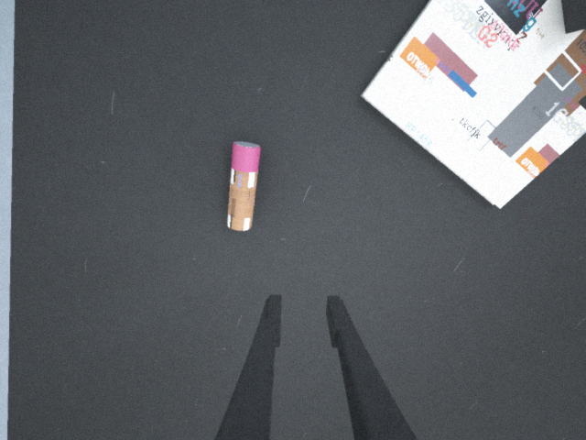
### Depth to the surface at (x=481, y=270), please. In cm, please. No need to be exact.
26 cm

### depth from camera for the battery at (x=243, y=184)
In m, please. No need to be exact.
0.20 m

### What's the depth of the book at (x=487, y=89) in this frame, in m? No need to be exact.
0.18 m

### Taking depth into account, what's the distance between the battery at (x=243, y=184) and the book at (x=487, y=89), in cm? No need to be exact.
19 cm

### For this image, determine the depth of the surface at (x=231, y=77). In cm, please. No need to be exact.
19 cm

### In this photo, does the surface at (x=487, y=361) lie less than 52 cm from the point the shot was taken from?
Yes

